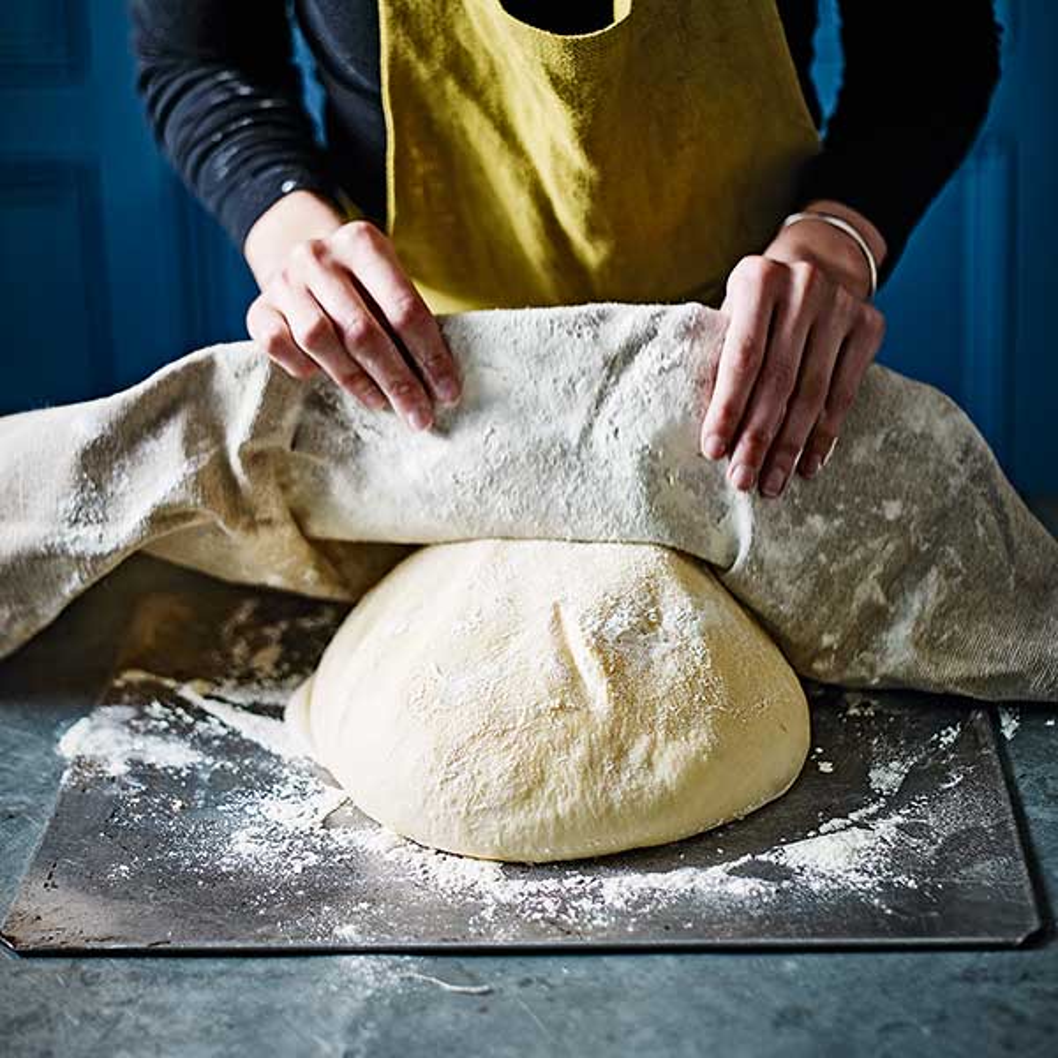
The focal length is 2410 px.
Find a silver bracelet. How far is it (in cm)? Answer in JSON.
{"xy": [847, 231], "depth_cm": 140.7}
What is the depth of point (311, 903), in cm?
123.2
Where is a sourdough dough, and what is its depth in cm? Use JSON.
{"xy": [552, 702], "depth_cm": 127.4}
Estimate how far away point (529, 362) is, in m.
1.35
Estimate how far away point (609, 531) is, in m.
1.35
